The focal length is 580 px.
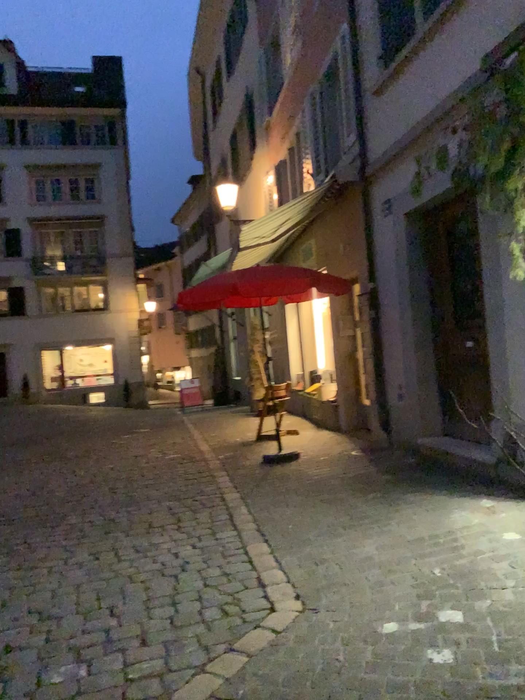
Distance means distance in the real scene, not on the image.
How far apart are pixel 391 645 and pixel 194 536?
194 centimetres

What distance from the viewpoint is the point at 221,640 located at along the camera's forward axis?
262 centimetres

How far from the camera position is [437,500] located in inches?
162

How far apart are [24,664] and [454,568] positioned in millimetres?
2107

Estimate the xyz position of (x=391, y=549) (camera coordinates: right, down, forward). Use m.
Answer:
(0.75, 1.20, 3.38)

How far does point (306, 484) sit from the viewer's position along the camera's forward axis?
16.4 ft

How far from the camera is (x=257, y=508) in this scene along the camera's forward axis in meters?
4.48

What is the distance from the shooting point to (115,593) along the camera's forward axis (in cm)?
322

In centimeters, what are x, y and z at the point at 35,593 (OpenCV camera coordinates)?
(-128, 142, 329)

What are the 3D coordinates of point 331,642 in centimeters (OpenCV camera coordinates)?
(30, 128, 248)

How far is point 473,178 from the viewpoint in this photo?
378cm

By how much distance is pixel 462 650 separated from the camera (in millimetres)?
2297

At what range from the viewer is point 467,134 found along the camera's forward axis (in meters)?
3.83

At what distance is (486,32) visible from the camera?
13.4 feet

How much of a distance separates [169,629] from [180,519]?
169 cm
